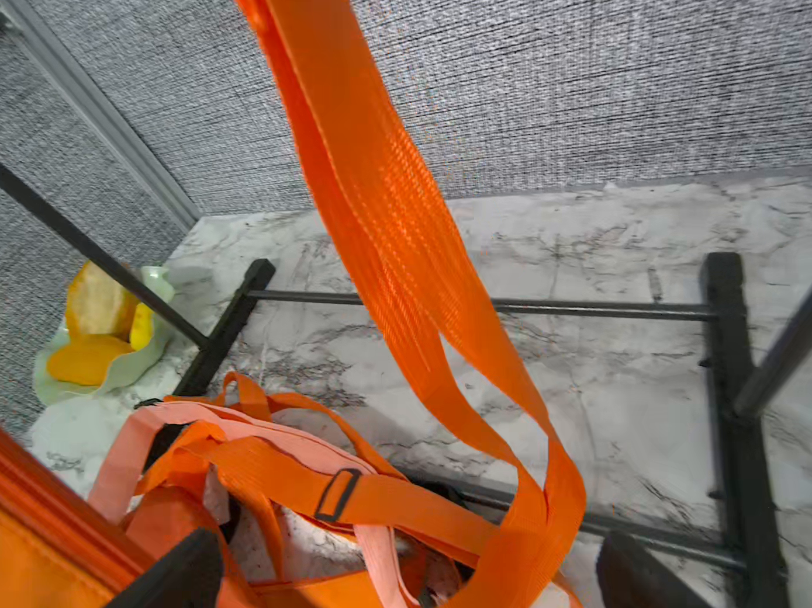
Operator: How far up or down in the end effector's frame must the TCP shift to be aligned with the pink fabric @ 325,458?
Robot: down by 6.8 inches
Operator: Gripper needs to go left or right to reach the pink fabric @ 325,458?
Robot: left
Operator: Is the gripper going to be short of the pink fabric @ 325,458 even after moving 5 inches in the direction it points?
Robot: yes
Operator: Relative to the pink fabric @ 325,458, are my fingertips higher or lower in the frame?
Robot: lower
